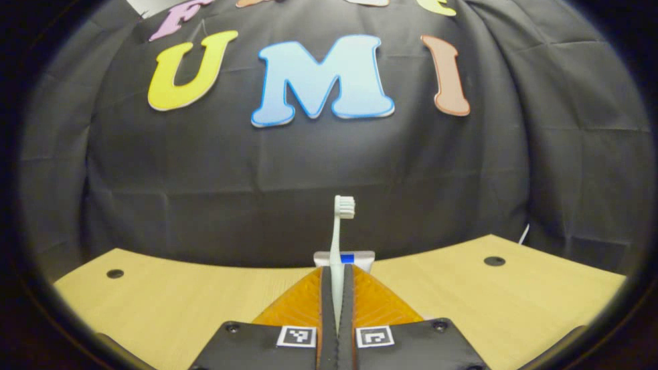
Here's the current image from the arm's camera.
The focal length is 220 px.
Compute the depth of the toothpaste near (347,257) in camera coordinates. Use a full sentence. Seen from the camera, the toothpaste near (347,257) lies at a depth of 16.0 centimetres.
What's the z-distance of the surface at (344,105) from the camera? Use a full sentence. Measured from the camera, the surface at (344,105) is 58.6 centimetres away.
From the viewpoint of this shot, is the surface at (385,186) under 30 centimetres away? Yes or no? No.
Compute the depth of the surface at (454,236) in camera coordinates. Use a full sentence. The depth of the surface at (454,236) is 65.0 centimetres.
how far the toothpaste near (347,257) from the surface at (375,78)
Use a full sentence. distance from the toothpaste near (347,257) to the surface at (375,78) is roughly 63.0 centimetres
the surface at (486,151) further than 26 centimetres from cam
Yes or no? Yes.
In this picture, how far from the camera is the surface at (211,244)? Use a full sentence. Looking through the camera, the surface at (211,244) is about 57.8 centimetres away.
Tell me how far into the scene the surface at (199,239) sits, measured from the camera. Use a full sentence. From the viewpoint of this photo, the surface at (199,239) is 57.2 centimetres away.
